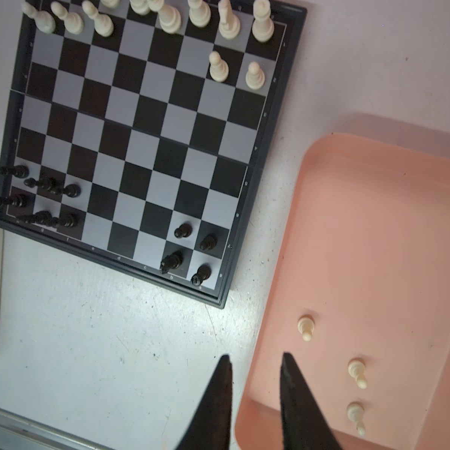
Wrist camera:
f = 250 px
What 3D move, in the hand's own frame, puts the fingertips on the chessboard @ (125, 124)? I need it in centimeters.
left by 11.4; up by 6.0; forward by 18.2
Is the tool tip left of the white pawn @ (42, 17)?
no
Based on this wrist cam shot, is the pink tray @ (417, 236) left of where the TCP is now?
no
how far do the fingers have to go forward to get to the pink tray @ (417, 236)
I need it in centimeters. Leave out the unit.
13.5
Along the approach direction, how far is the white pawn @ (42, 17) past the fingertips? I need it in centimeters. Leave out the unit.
21.3
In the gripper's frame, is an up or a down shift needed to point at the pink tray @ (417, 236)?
down
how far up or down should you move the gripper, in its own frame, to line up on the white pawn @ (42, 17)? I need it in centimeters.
up by 14.0
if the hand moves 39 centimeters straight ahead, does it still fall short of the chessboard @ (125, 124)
no
